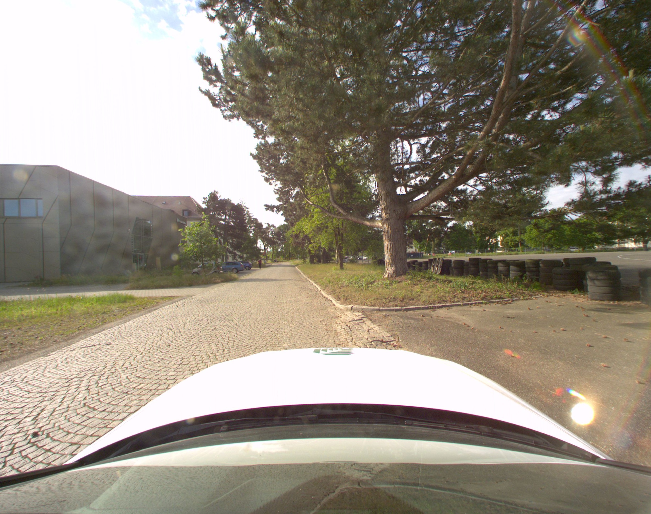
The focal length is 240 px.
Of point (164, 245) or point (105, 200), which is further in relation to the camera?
point (164, 245)

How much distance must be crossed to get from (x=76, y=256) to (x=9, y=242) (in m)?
4.16

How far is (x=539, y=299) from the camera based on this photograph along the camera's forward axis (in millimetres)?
7175

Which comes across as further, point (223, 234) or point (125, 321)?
point (223, 234)

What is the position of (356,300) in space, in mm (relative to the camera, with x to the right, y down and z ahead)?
(786, 1347, 7341)

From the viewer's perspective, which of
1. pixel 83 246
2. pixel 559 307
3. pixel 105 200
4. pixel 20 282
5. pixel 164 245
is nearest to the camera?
pixel 559 307

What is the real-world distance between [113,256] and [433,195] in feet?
111

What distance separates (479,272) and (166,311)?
14531mm

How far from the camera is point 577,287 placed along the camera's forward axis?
8.16 m

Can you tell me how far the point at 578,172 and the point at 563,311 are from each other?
320 cm

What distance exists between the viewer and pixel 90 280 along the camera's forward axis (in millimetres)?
18127

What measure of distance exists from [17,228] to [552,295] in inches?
1426

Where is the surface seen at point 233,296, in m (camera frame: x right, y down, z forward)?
(-4.18, 1.73, 10.56)

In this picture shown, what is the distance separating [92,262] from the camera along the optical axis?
80.8 feet

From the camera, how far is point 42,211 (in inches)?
946

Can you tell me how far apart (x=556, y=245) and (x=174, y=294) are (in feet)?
331

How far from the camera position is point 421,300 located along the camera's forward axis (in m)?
7.01

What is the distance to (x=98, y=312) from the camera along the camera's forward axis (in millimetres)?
7950

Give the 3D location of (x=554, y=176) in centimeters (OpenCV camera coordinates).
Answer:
(344, -119, 373)

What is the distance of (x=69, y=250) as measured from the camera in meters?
22.1

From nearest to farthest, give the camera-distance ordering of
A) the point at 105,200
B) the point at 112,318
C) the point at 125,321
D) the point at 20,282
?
1. the point at 125,321
2. the point at 112,318
3. the point at 20,282
4. the point at 105,200

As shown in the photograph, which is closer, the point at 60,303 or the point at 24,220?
the point at 60,303

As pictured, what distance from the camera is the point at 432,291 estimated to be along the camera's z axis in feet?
25.4
